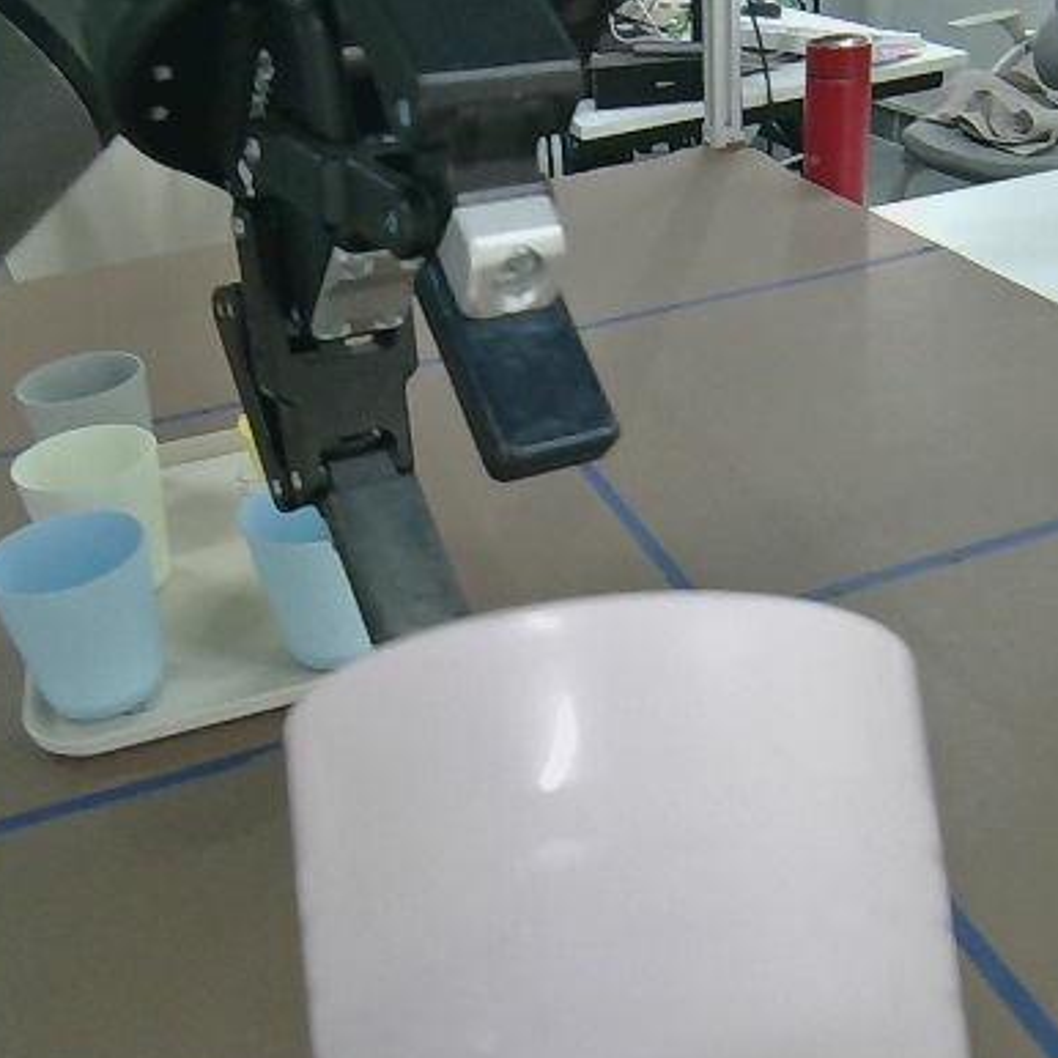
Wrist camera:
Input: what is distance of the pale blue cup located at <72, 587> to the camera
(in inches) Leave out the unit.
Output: 24.9
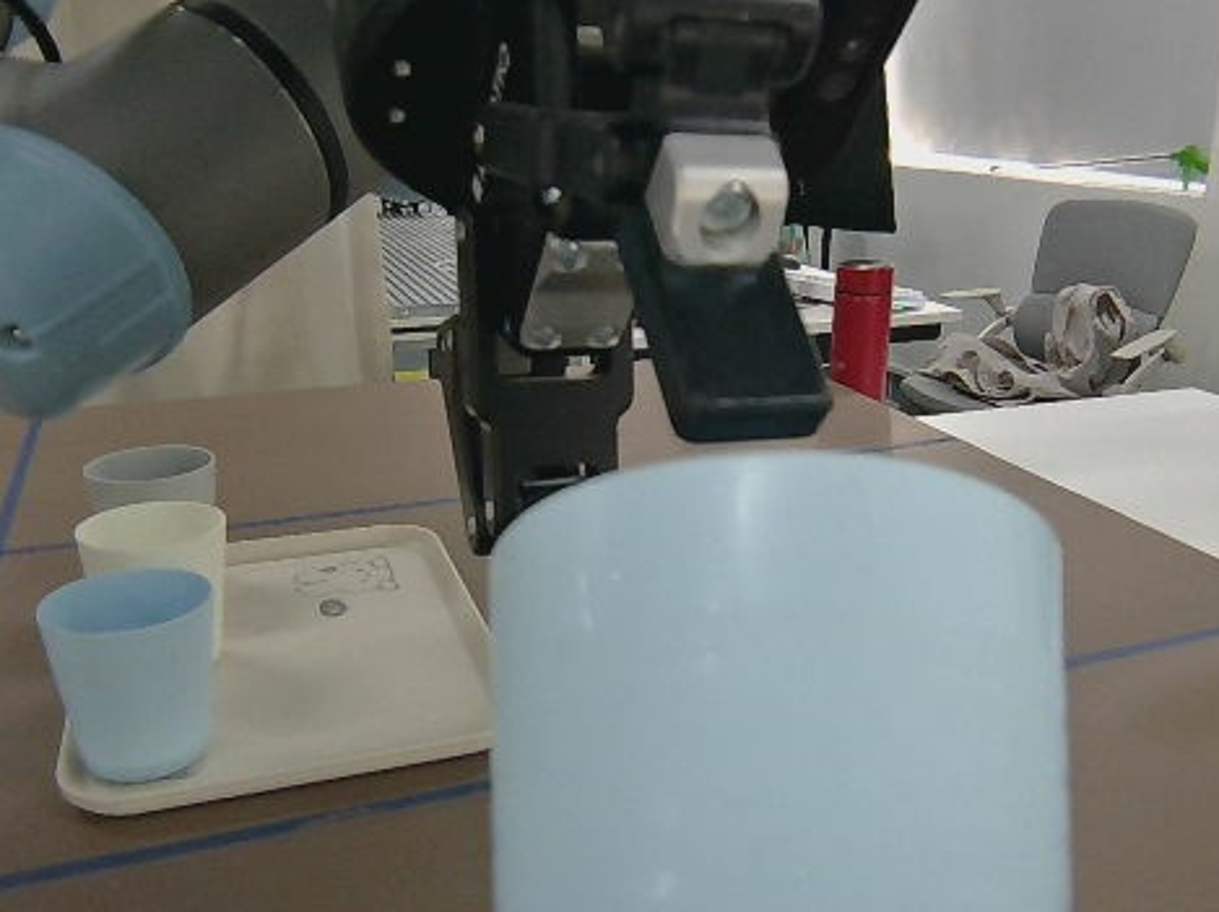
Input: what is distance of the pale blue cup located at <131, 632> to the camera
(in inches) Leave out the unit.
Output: 20.9
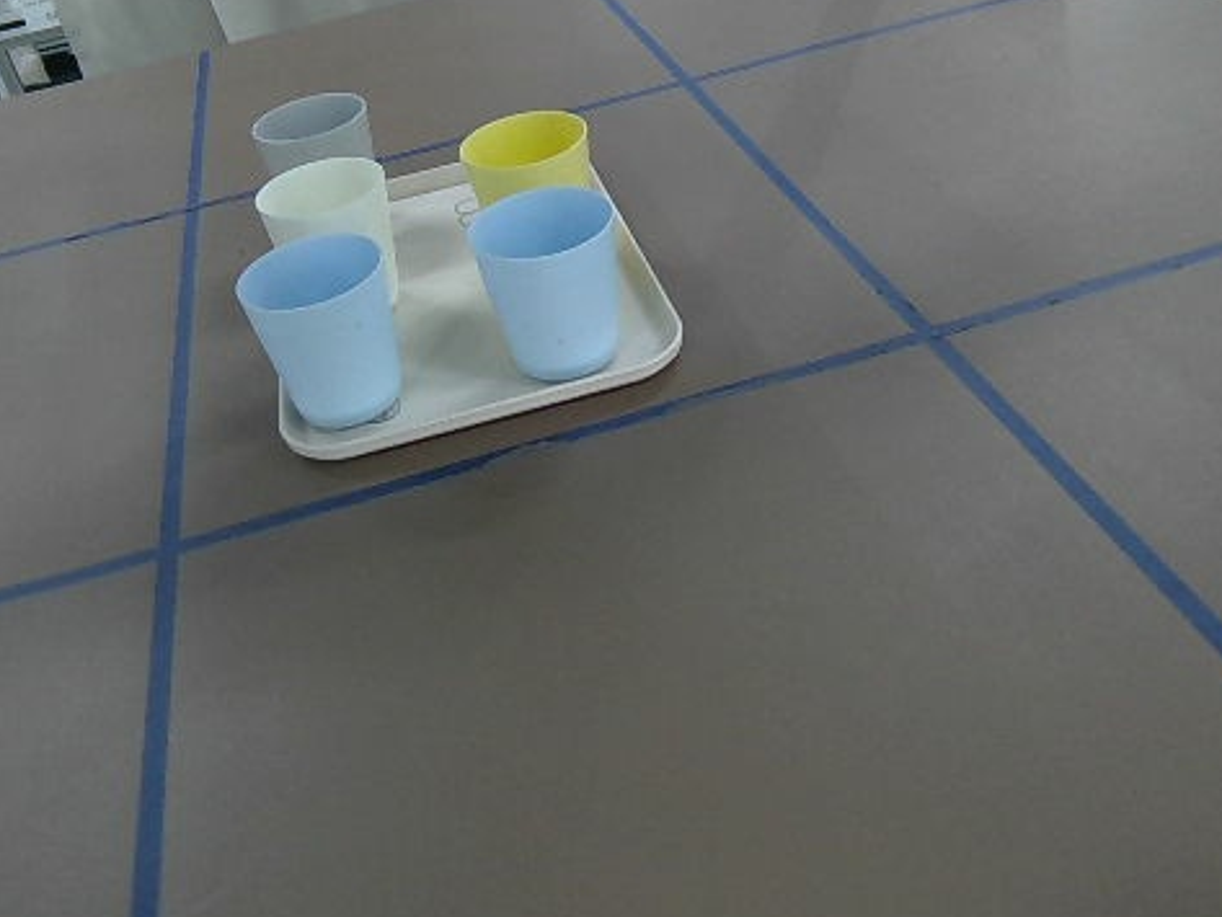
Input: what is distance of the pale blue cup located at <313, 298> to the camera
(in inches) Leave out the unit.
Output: 25.2
